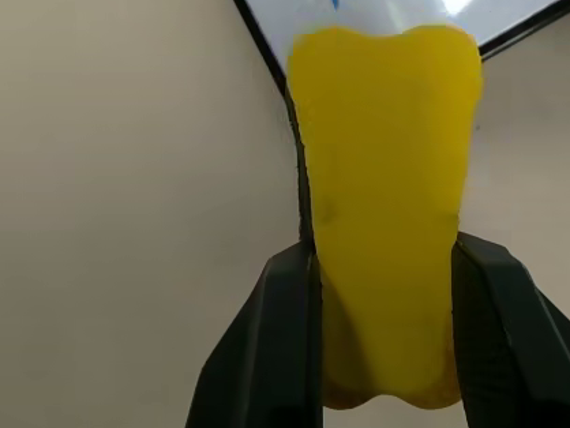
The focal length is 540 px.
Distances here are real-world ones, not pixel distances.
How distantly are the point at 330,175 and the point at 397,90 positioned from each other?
0.018m

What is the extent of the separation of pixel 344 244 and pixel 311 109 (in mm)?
23

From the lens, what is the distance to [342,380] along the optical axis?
8.9 cm

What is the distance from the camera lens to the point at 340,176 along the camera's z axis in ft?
0.291

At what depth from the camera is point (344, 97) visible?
89 mm

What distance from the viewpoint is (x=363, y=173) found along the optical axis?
0.088 meters

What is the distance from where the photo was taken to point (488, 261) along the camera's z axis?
3.06 inches

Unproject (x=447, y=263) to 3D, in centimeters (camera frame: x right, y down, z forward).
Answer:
(2.7, 0.8, 8.8)

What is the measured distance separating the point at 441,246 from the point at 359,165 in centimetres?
1.9

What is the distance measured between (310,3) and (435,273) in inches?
5.07

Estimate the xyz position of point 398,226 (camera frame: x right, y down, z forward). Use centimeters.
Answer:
(1.9, 0.2, 8.8)

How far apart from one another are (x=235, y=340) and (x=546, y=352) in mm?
39

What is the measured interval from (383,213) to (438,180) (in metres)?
0.011

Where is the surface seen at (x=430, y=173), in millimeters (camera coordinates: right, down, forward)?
(24, -7, 88)

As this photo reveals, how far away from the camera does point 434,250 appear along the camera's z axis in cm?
8.8

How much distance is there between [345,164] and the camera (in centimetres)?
8.9

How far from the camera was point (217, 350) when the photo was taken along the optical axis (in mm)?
71

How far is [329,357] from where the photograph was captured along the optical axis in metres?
0.089
